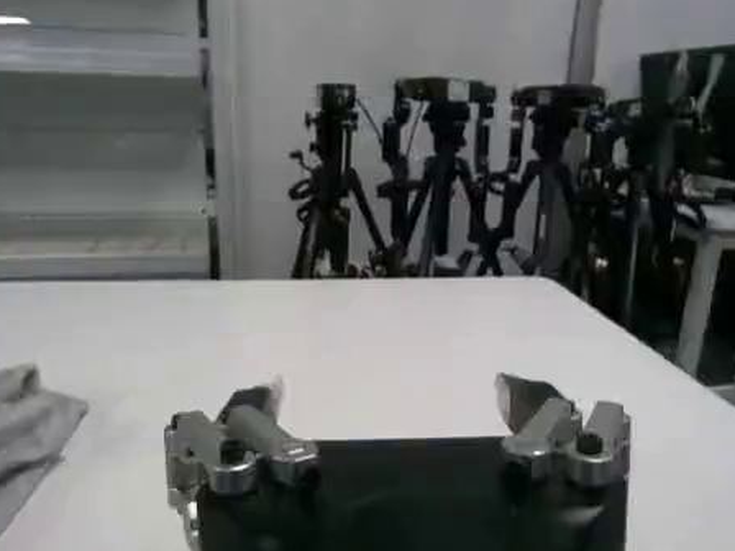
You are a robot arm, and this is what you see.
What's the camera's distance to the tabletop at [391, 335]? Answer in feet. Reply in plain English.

1.9 ft from the camera.

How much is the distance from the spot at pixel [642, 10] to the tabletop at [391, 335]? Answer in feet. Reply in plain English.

Looks like 5.6 ft.

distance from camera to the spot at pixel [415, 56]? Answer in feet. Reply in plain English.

About 5.3 ft.

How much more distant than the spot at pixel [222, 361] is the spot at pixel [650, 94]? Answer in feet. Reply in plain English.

About 4.0 ft further away.

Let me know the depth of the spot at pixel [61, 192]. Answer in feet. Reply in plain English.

4.4 ft or so.

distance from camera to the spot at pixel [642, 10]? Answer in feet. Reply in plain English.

About 5.6 ft from the camera.

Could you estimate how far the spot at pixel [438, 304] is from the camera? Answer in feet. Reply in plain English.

I'd say 2.2 ft.

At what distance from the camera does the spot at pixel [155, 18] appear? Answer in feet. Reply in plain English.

That's 4.3 ft.

